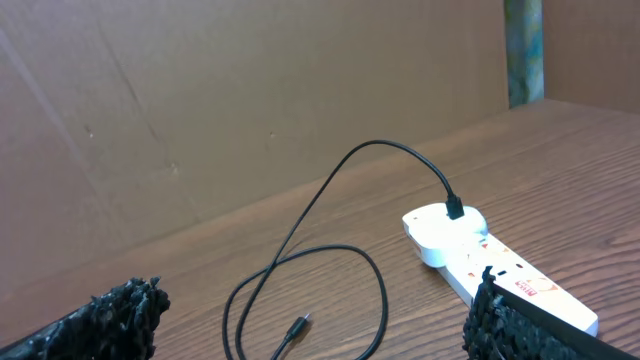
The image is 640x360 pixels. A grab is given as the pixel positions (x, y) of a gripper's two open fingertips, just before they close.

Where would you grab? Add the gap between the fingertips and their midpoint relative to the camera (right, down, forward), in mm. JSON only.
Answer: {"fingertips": [[435, 197], [455, 184]], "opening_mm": 27, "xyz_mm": [124, 12, 313]}

